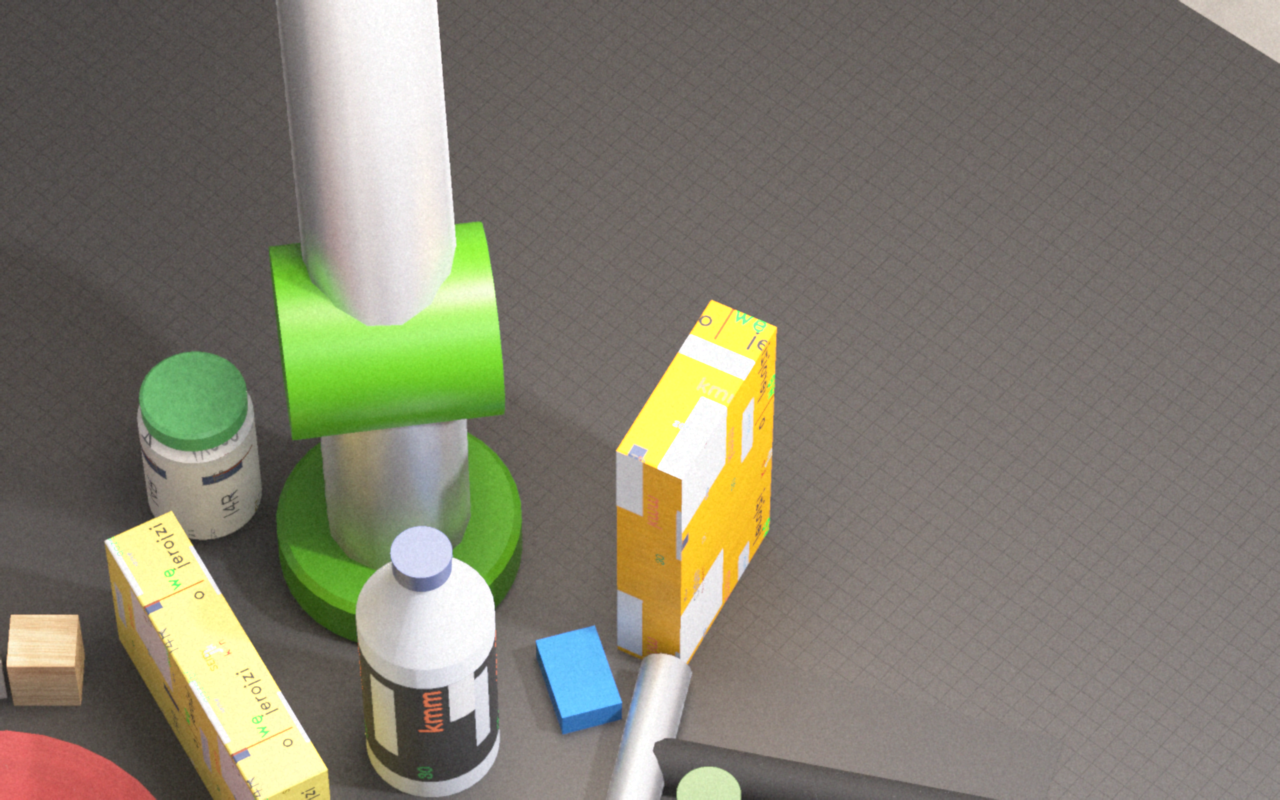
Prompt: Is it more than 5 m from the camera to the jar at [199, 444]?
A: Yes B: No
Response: B: No

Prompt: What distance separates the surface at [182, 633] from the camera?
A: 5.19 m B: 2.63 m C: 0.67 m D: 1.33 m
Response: B: 2.63 m

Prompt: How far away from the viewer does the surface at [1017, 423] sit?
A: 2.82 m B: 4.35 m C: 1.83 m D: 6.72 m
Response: A: 2.82 m

